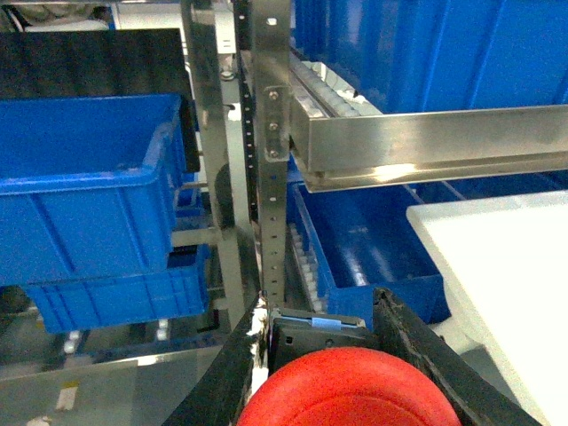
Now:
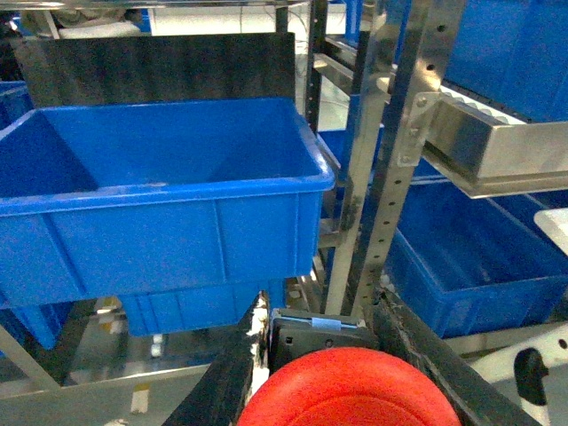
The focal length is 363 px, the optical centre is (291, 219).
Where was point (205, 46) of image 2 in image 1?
[83, 43]
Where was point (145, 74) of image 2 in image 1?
[27, 70]
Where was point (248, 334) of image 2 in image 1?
on the gripper
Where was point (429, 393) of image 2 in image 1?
on the gripper
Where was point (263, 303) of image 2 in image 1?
on the gripper
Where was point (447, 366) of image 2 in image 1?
on the gripper
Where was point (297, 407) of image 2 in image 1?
on the gripper
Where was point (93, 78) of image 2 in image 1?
out of view
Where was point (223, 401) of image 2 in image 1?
on the gripper
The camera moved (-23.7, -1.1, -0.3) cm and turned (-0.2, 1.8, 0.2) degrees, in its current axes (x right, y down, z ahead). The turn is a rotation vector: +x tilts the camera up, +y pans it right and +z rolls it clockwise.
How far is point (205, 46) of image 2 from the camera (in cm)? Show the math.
Match in image 1: (83, 43)
Lens distortion: small
With the camera's turn undone = (83, 43) rotated by (0.2, -1.8, -0.2) degrees = (67, 39)
Parallax in x = 67 - 205 = -138 px
Pixels from centre = 67 - 291 = -224 px
Depth = (focal length * move right - pixels from centre * move ahead) / parallax = (363 * (-23.7) - (-224) * (-0.3)) / (-138) = (-8603.1 - 67.2) / (-138) = -8670.3 / (-138) = 62.8 cm
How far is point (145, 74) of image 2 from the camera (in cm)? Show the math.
Match in image 1: (27, 70)
Lens distortion: small
With the camera's turn undone = (27, 70) rotated by (0.2, -1.8, -0.2) degrees = (8, 66)
Parallax in x = 8 - 145 = -137 px
Pixels from centre = 8 - 291 = -283 px
Depth = (focal length * move right - pixels from centre * move ahead) / parallax = (363 * (-23.7) - (-283) * (-0.3)) / (-137) = (-8603.1 - 84.9) / (-137) = -8688 / (-137) = 63.4 cm
